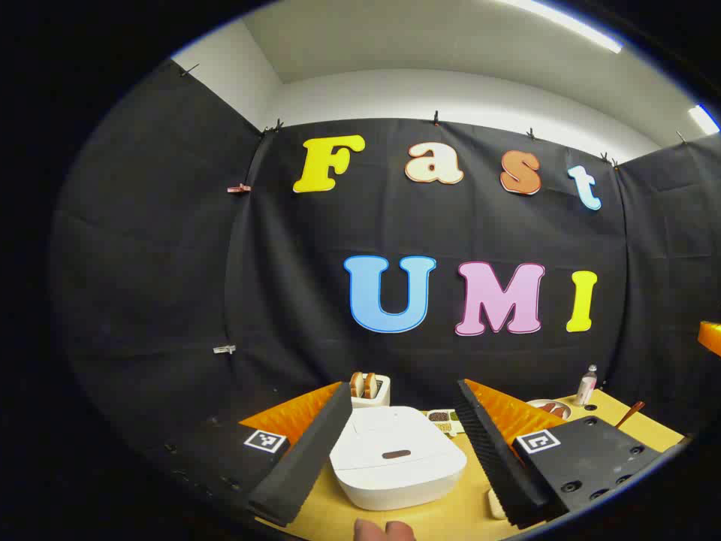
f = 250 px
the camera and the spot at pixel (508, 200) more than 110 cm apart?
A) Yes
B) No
B
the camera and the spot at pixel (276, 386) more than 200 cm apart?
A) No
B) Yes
A
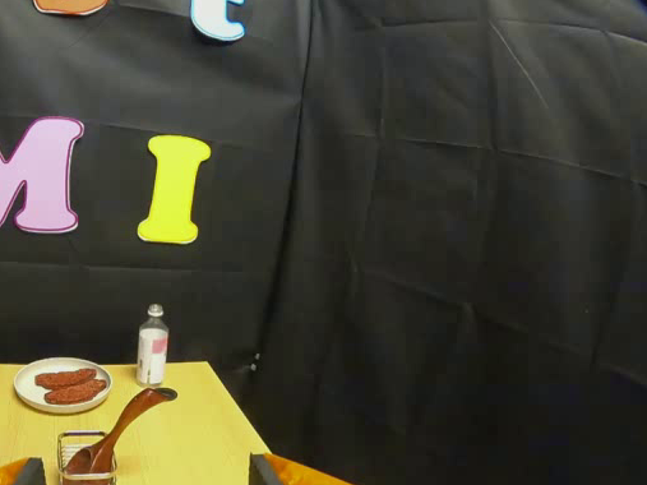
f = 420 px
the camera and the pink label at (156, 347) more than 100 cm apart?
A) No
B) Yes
A
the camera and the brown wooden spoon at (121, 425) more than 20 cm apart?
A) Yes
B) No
A
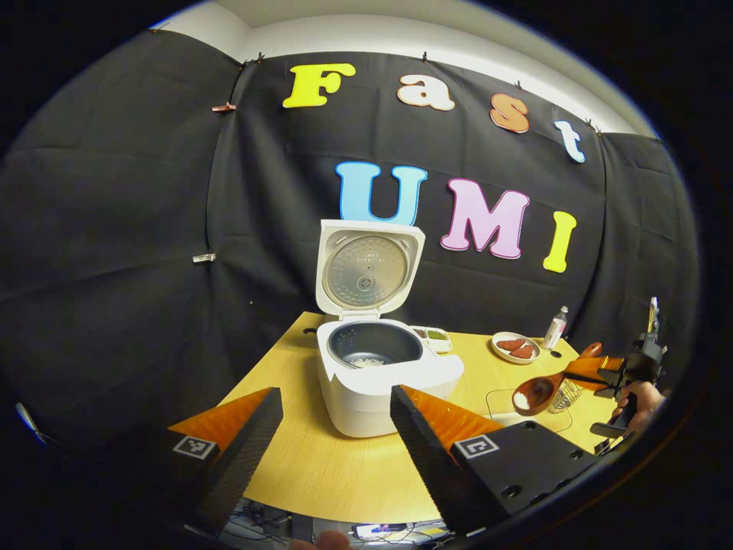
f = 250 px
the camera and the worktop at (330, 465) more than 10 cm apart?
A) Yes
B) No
A
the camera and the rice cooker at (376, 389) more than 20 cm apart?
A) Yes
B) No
A
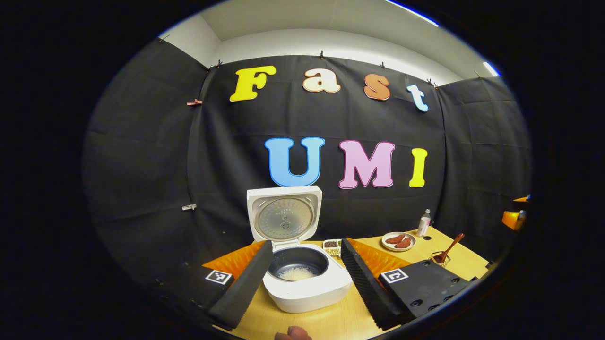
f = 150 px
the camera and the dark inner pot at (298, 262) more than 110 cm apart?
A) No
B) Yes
A
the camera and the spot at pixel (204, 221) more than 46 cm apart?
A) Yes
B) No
A
